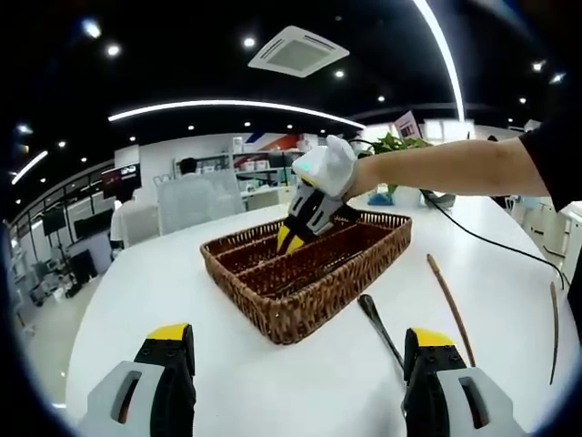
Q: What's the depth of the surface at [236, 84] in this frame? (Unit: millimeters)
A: 2457 mm.
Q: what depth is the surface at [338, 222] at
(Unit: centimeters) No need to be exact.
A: 39 cm.
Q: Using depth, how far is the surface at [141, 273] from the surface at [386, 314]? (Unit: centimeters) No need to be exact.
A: 49 cm.
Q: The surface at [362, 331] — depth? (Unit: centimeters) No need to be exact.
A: 16 cm.
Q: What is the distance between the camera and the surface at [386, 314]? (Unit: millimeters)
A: 181 mm.
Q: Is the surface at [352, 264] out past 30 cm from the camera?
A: Nope.
